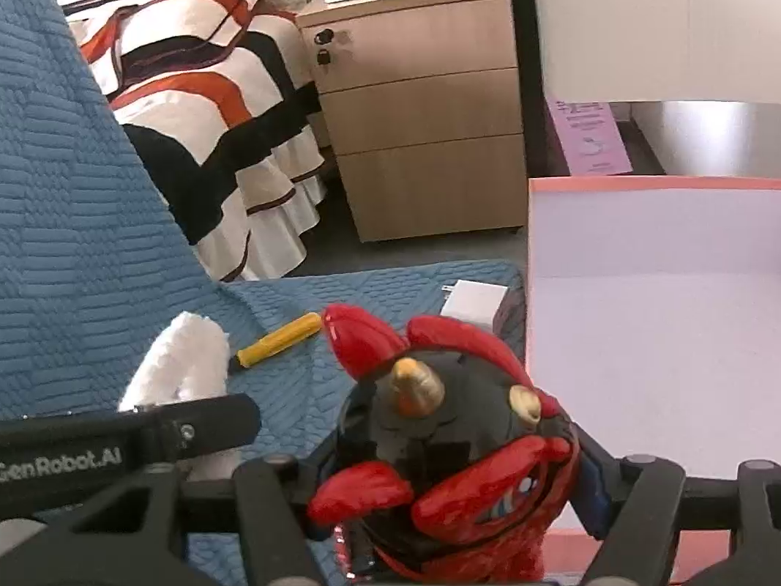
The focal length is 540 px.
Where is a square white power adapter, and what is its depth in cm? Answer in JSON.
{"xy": [476, 303], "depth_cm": 50.6}
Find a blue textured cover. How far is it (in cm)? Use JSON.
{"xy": [25, 260], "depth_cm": 36.0}
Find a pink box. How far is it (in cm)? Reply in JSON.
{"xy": [711, 326], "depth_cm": 48.5}
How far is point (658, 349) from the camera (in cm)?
47.5
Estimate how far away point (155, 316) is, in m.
0.521
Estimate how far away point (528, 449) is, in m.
0.097
